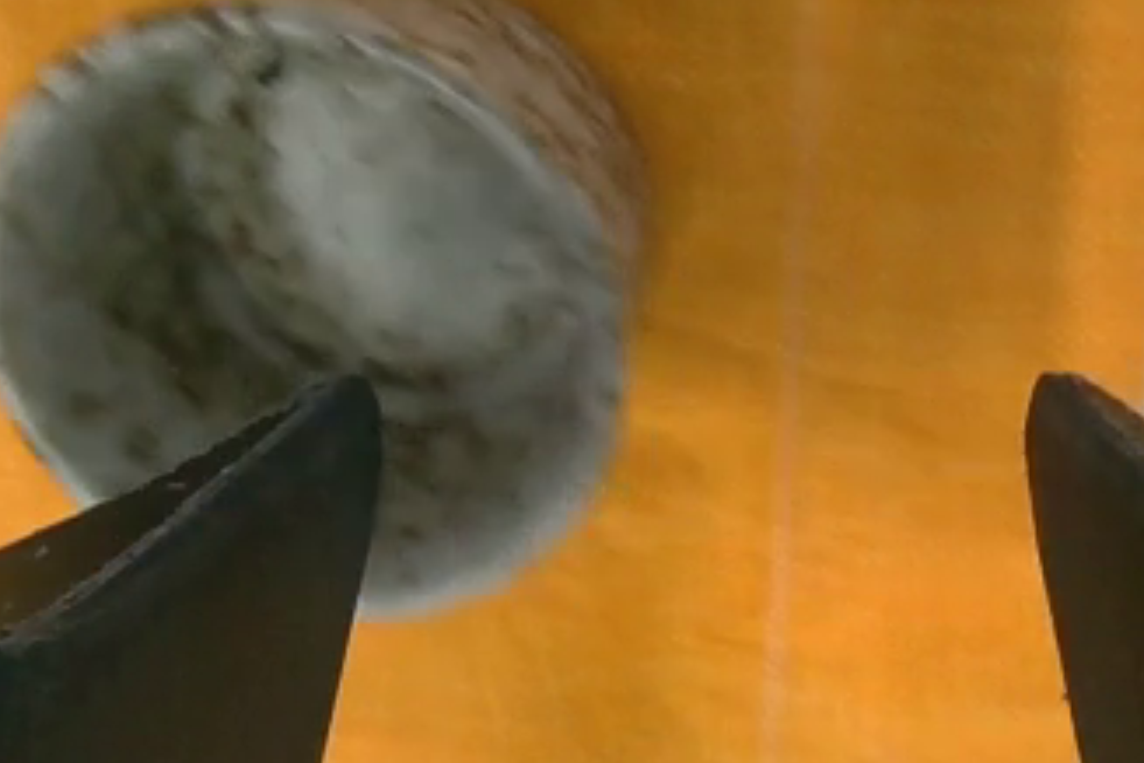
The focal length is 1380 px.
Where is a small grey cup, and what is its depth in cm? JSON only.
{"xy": [299, 274], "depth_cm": 17.8}
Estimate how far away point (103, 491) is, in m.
0.154
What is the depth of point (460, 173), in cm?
17.1
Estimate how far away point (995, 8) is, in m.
0.160
